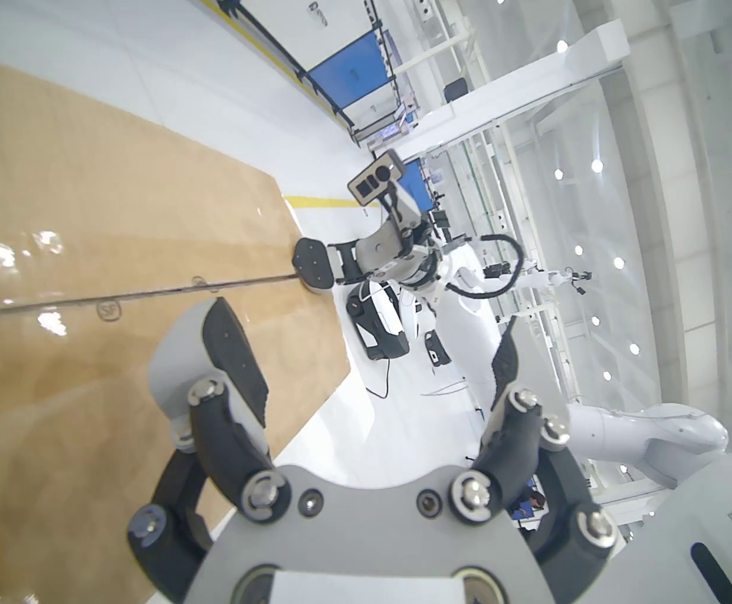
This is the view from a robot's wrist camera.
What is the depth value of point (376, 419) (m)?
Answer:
2.16 metres
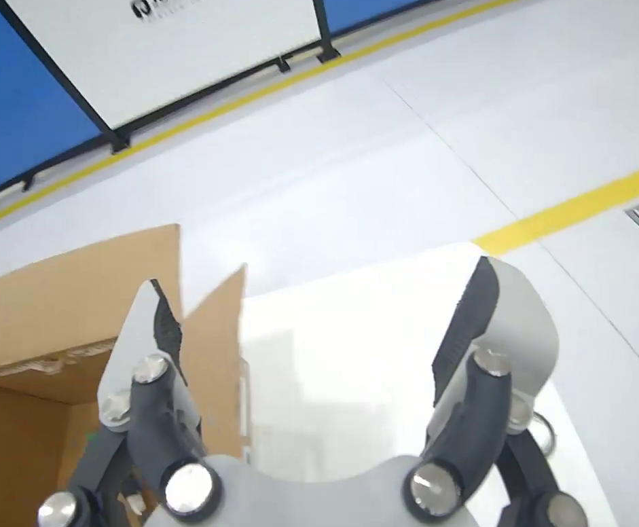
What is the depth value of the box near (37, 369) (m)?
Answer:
0.37 metres
